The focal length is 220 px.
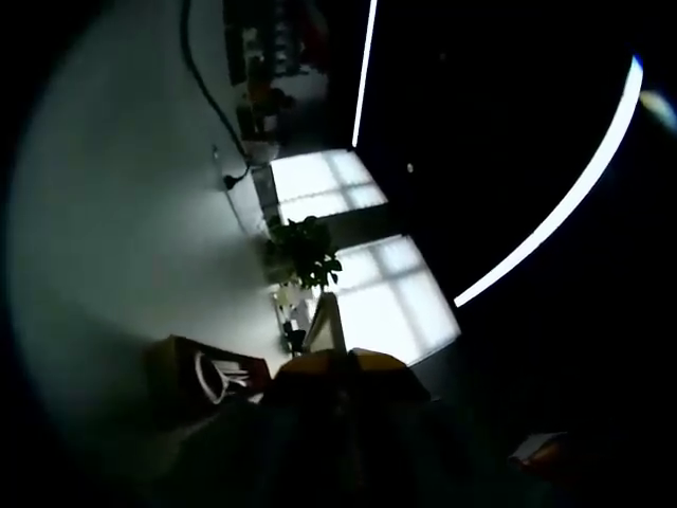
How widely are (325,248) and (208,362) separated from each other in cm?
95.7

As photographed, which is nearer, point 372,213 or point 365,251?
point 365,251

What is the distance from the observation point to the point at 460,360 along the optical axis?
232.2 centimetres

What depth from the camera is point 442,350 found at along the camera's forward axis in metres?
2.390

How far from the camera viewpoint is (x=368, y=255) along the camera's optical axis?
3.071 metres

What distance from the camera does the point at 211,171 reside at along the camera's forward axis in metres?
0.328

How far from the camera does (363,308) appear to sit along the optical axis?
266.5 cm

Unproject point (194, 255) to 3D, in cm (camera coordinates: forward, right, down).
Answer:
(20.7, -16.9, 0.5)

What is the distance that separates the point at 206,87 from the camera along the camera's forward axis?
29.4 centimetres

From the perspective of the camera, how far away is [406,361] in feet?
7.698

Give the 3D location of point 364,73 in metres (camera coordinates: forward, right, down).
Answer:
(2.713, 0.322, -2.860)

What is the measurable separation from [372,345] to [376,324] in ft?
0.880

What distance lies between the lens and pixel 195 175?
24.5 centimetres

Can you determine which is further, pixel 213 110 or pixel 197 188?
pixel 213 110

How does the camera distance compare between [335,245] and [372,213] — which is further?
[372,213]

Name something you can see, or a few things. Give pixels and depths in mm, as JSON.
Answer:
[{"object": "potted plant", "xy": [305, 254], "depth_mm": 1049}]

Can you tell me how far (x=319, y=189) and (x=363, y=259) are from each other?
4.862 ft

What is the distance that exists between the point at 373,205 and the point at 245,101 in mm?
2486
